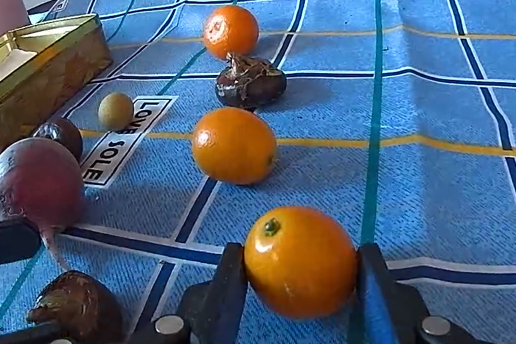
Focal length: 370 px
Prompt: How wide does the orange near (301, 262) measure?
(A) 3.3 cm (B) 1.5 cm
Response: (A)

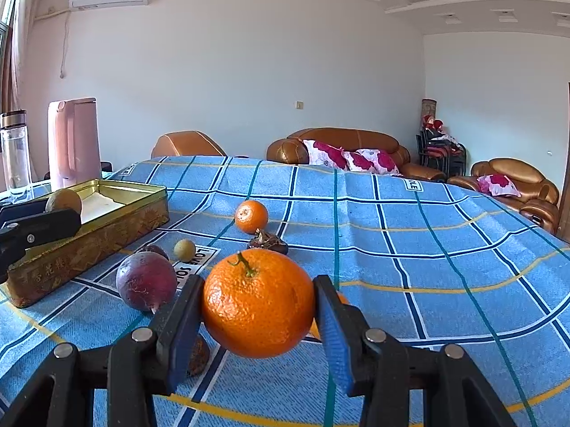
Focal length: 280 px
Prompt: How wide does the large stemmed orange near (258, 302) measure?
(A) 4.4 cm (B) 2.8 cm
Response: (A)

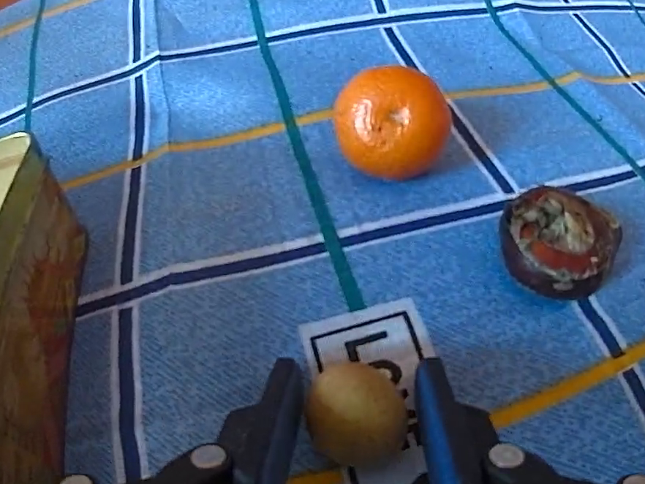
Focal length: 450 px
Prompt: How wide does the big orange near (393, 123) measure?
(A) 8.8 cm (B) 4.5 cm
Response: (B)

